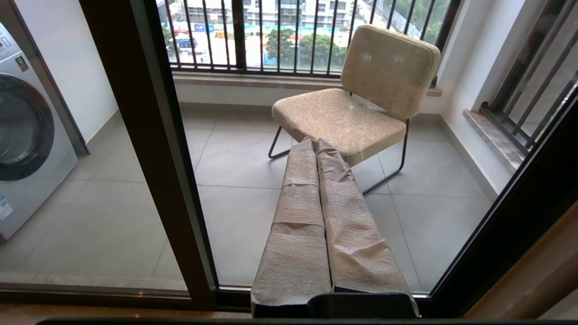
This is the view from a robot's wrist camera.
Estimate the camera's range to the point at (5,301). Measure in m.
1.182 m.
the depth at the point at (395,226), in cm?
About 155.4 cm from the camera.
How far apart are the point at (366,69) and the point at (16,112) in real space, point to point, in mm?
About 1773 mm apart.
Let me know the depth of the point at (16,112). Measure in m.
1.340 m from the camera.
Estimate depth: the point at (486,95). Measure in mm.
Around 1807 mm.
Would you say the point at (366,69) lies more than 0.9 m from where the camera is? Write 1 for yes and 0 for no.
1
